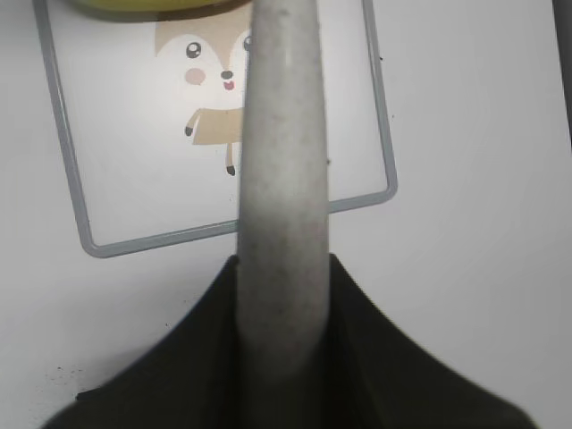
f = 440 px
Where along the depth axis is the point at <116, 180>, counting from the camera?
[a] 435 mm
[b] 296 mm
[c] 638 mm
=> b
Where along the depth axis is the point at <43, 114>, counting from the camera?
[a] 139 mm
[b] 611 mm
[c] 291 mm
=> c
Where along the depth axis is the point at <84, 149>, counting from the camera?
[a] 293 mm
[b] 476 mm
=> a
